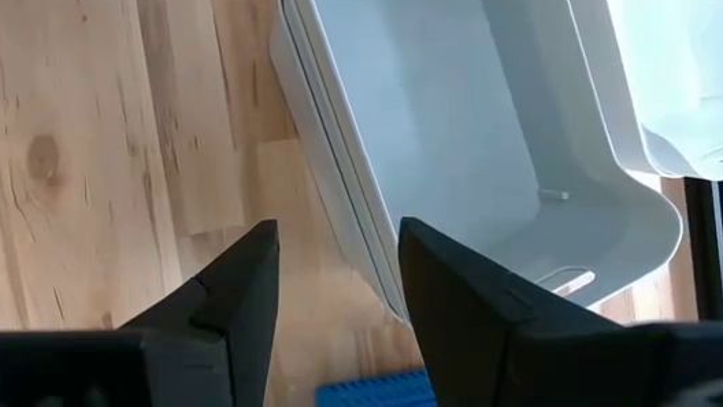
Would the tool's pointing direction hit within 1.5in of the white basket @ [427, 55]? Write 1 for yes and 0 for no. 0
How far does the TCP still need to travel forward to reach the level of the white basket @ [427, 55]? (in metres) 0.222m
